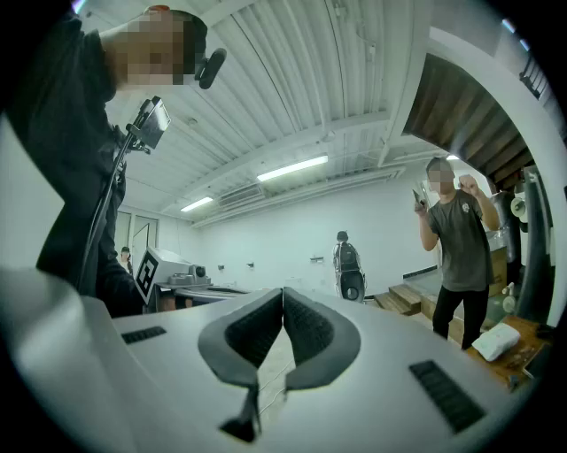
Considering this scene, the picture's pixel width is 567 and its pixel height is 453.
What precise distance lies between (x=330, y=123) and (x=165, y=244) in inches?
184.84

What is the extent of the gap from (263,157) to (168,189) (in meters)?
2.458

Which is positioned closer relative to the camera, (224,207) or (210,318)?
(210,318)

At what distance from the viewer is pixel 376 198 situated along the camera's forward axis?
263.6 cm

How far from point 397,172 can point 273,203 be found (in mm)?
2999

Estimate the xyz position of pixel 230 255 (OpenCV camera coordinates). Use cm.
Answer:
(-149.2, 90.9, 373.6)

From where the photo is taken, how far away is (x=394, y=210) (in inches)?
97.05

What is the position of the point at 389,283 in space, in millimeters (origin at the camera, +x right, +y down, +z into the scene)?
(2331, 1289, 2311)

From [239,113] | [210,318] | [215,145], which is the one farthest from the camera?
[215,145]

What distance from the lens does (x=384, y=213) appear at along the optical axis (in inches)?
100.26

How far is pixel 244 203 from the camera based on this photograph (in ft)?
10.812

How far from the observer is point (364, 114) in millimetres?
1401

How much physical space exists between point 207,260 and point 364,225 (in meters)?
4.661

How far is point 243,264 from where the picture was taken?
3.544 meters

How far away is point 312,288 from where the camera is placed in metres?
2.887

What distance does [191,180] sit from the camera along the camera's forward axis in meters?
2.501
